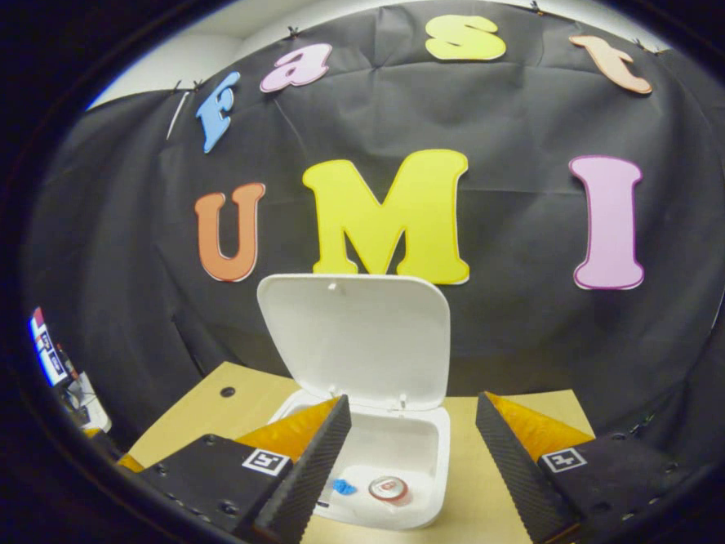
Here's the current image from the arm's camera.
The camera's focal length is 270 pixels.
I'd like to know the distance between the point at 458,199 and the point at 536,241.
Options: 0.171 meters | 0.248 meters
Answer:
0.171 meters
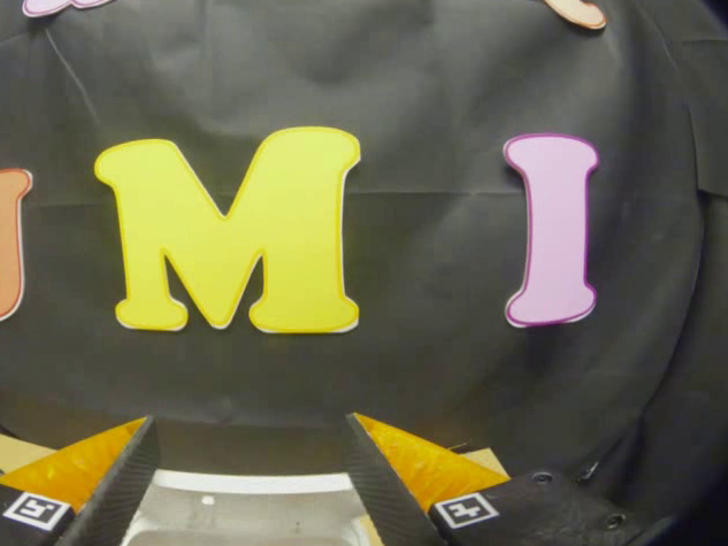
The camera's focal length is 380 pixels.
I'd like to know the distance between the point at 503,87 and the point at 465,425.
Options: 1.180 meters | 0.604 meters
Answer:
0.604 meters
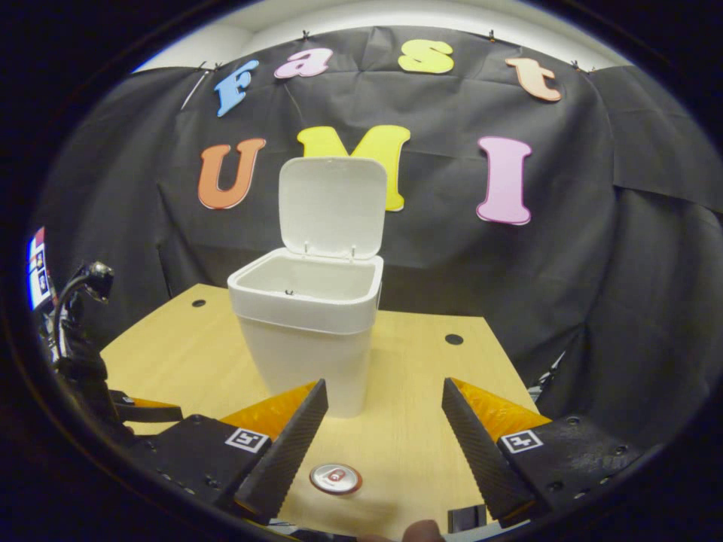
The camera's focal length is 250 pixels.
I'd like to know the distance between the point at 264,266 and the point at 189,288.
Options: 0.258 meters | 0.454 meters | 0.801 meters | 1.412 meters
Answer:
0.801 meters
